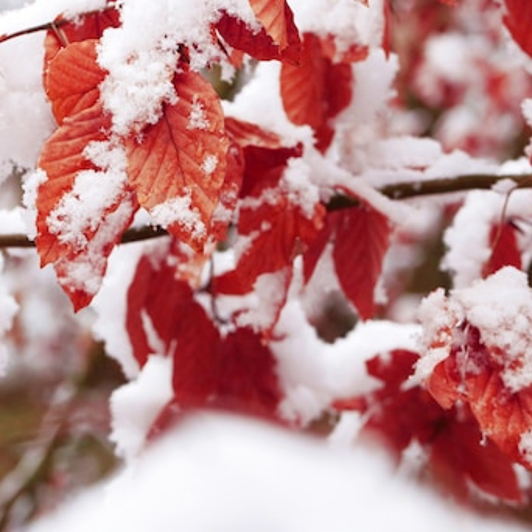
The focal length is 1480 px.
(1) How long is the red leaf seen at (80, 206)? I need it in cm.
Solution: 6.3cm.
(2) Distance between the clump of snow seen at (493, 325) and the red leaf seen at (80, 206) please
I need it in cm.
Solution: 16.3cm.
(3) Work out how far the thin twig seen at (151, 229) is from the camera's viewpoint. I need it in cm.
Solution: 60.3cm.
